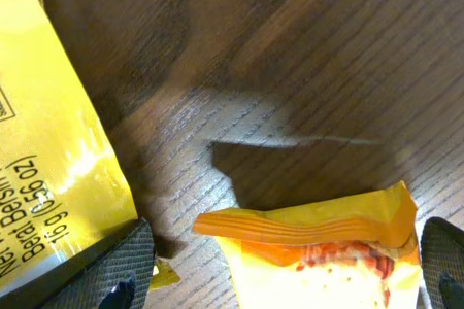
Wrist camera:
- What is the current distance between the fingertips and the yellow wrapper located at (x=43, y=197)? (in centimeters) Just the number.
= 6.0
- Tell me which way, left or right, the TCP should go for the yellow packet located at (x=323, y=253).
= right
